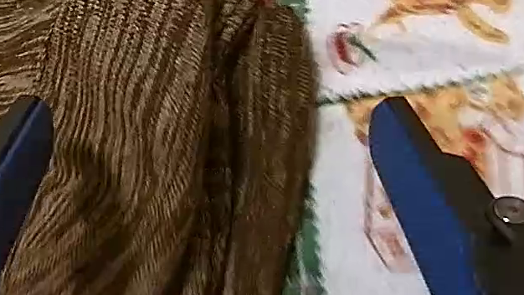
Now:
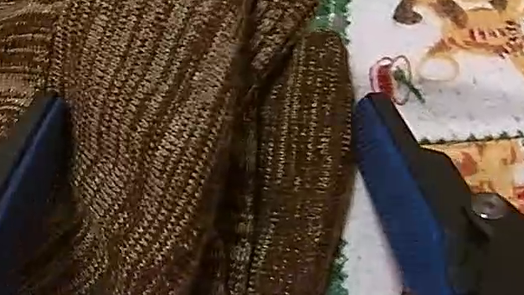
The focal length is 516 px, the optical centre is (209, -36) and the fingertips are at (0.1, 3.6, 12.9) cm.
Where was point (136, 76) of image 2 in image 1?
[129, 63]
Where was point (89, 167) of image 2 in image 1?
[100, 142]
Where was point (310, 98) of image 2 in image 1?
[268, 65]
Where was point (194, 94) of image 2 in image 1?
[178, 75]
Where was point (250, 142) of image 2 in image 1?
[222, 106]
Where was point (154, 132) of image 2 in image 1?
[151, 109]
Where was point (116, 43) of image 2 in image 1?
[109, 38]
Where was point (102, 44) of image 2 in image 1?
[98, 40]
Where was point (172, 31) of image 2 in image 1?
[154, 24]
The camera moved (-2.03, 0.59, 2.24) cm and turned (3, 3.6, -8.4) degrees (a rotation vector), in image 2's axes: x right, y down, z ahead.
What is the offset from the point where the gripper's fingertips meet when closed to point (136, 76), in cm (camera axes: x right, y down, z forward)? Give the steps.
Match in image 1: (129, 63)
Lens distortion: small
Corrected for the turn = (129, 63) rotated by (-3, -3.6, 8.4) degrees = (78, 77)
Shift in x = 78 − 136 = -58 px
Pixels from centre = 78 − 209 = -131 px
Depth = (focal length × move right − pixels from centre × move ahead) ÷ shift = (516 × (-2.03) − (-131) × 2.24) ÷ (-58) = (-1047.48 − (-293.44)) ÷ (-58) = -754.04 ÷ (-58) = 13.0 cm
Right of the camera = (x − centre x) × depth ÷ focal length = (136 − 209) × 13.0 ÷ 516 = -1.8 cm
Down from the camera = (y − centre y) × depth ÷ focal length = (76 − (-36)) × 13.0 ÷ 516 = 2.8 cm
From the fingertips = (right, down, depth) − fingertips = (-1.8, 2.8, 13.0) − (0.1, 3.6, 12.9) = (-1.9, -0.8, 0.1) cm
Between the fingers? maybe
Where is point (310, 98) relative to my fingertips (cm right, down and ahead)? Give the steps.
Match in image 1: (268, 65)
Lens distortion: small
Corrected for the turn = (268, 65) rotated by (-3, -3.6, 8.4) degrees = (219, 98)
Shift in x = 219 − 310 = -91 px
Pixels from centre = 219 − 209 = 10 px
Depth = (focal length × move right − pixels from centre × move ahead) ÷ shift = (516 × (-2.03) − 10 × 2.24) ÷ (-91) = (-1047.48 − 22.4) ÷ (-91) = -1069.88 ÷ (-91) = 11.8 cm
Right of the camera ≈ 2.4 cm
Down from the camera ≈ 3.2 cm
From the fingertips = (right, down, depth) − fingertips = (2.4, 3.2, 11.8) − (0.1, 3.6, 12.9) = (2.3, -0.4, -1.1) cm
Between the fingers? maybe
